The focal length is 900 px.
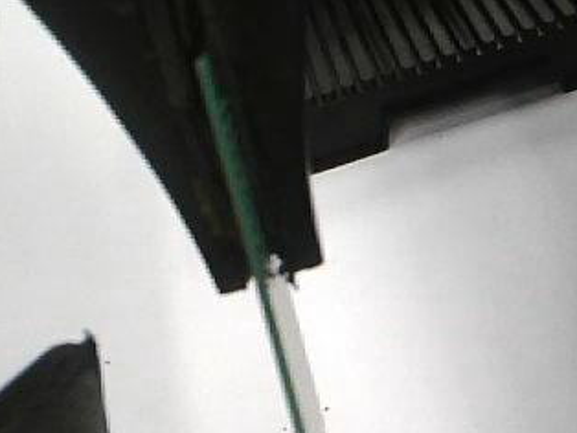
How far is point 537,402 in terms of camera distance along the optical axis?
32.4cm

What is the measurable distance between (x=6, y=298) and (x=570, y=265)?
9.59 inches

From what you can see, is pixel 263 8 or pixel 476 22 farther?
pixel 476 22

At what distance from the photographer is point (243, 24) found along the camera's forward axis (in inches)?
4.90

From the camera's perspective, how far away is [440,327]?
35.2 cm

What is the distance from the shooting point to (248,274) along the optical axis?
0.465 ft

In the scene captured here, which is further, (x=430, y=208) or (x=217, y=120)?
(x=430, y=208)

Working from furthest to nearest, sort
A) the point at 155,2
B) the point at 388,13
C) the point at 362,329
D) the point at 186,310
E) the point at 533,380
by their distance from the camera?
the point at 388,13, the point at 186,310, the point at 362,329, the point at 533,380, the point at 155,2

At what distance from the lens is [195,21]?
0.411 ft

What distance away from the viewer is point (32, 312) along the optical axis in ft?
1.330

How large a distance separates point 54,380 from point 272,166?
0.046 meters

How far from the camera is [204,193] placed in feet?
0.441

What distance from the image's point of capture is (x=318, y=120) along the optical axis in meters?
0.399

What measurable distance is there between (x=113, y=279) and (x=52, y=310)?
0.028 m

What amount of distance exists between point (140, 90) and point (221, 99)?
0.037 feet

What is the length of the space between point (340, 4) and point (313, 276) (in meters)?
0.140

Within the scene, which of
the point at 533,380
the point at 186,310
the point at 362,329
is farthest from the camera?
the point at 186,310

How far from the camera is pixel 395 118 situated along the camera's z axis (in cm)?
40.5

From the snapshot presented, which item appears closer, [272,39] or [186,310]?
[272,39]

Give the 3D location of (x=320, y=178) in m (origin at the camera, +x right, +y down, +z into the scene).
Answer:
(0.015, -0.017, 0.412)

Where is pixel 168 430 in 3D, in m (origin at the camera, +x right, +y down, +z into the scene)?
(-0.045, 0.081, 0.354)

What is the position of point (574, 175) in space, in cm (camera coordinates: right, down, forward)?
(12.1, -1.7, 37.8)

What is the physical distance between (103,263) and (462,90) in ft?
0.585
